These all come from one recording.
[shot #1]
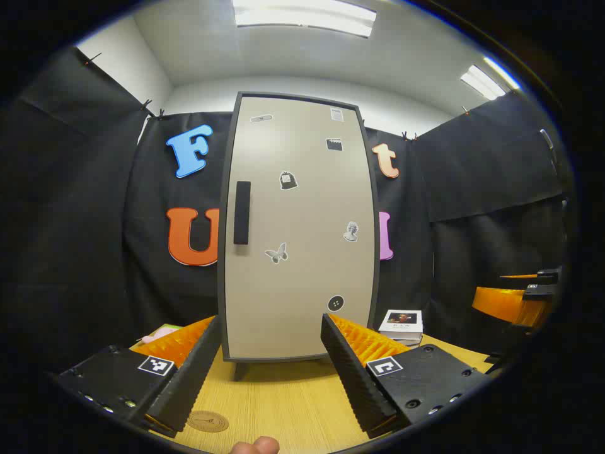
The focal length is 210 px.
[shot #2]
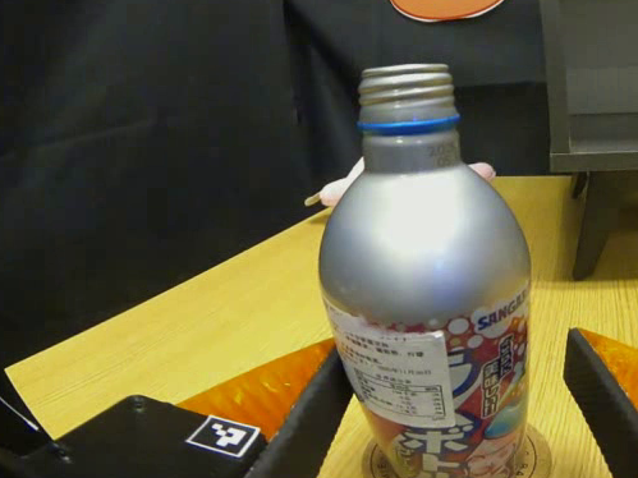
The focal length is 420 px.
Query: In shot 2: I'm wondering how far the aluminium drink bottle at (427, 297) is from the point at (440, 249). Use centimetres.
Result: About 1.3 centimeters
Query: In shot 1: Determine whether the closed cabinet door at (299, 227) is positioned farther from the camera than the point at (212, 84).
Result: No
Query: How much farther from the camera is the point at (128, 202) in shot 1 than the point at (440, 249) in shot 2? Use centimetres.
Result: 58.3 centimeters
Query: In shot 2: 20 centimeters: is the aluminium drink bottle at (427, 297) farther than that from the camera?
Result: No
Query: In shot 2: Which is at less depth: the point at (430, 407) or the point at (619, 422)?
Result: The point at (619, 422)
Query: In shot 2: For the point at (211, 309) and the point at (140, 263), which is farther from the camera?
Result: The point at (140, 263)
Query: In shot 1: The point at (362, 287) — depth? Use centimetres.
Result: About 45.0 centimeters
